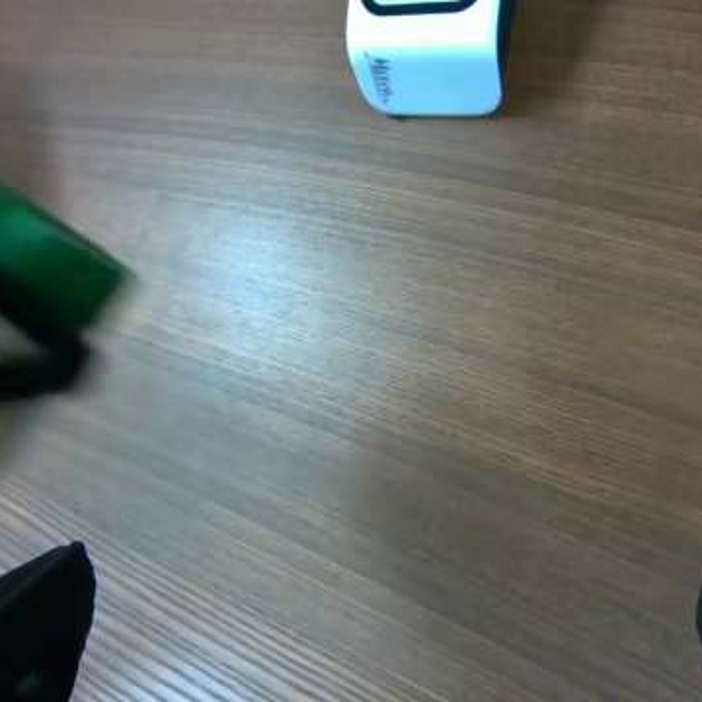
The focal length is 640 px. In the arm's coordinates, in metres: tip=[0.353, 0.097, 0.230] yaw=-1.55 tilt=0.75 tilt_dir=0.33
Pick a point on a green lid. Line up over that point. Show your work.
Green lid: at (53, 264)
Where the gripper would land: (527, 544)
Error right in the picture ≈ -0.112 m
Error up in the picture ≈ 0.079 m
Picture right, in the arm's axes = (cos(yaw), sin(yaw)) = (cos(-1.55), sin(-1.55)) = (0.021, -1.000)
Picture up, in the arm's axes = (-sin(yaw), cos(yaw)) = (1.000, 0.021)
Move = error right × picture right + error up × picture up = -0.112 × (0.021, -1.000) + 0.079 × (1.000, 0.021) = (0.077, 0.114) m
Goal = tip + move = (0.353, 0.097) + (0.077, 0.114) = (0.430, 0.211) m
Length of the move = √(0.077² + 0.114²) = 0.138 m
Lined up already (within 0.02 m)? 0.138 ≥ 0.02, so no
